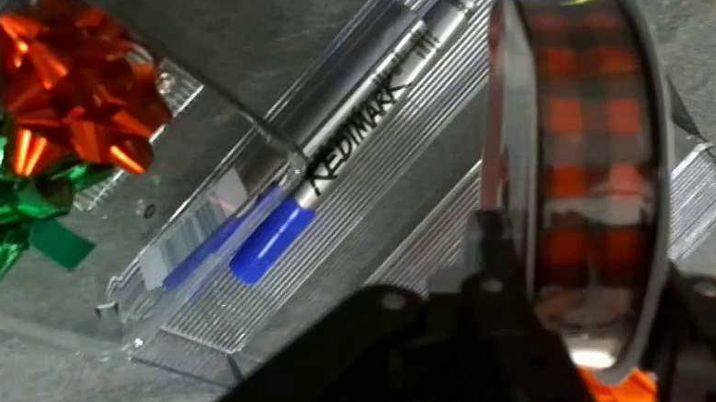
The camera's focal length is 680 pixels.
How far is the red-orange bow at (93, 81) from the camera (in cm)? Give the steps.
True span ≈ 5.0 cm
Endpoints: (3, 90), (156, 75)
Apparent span = √((156 − 3)² + (90 − 75)²) = 154 px
Distance from the camera = focal length × true span / apparent span = 680 × 5.0 / 154 = 22.1 cm
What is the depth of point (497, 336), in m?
0.102
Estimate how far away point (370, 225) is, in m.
0.366
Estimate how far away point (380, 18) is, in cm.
30.3
